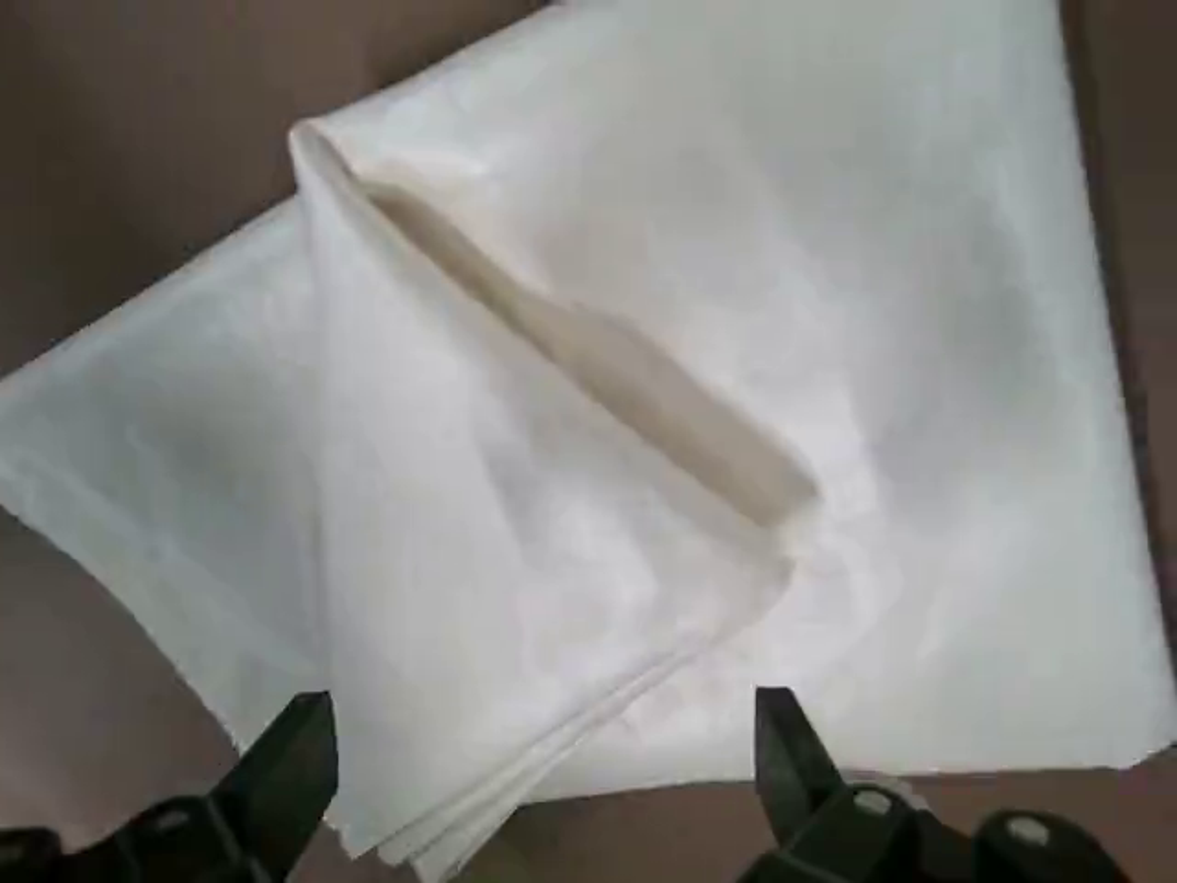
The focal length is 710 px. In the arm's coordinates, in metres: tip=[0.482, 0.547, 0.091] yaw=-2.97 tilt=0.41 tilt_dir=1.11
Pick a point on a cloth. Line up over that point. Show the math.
Cloth: pixel (655, 368)
Going straight down, the gripper lands at: (621, 526)
Offset right in the image: about 0.008 m
Offset up in the image: about 0.048 m
Image right, in the arm's axes = (cos(yaw), sin(yaw)) = (cos(-2.97), sin(-2.97)) = (-0.985, -0.171)
Image up, in the arm's axes = (-sin(yaw), cos(yaw)) = (0.171, -0.985)
Move = offset right * image right + offset up * image up = 0.008 * (-0.985, -0.171) + 0.048 * (0.171, -0.985) = (0.000, -0.049) m
Target = tip + move = (0.482, 0.547) + (0.000, -0.049) = (0.482, 0.498) m
Distance to move = sqrt(0.000^2 + (-0.049)^2) = 0.049 m
Lined up to begin with (within 0.02 m)? 0.049 >= 0.02, so no
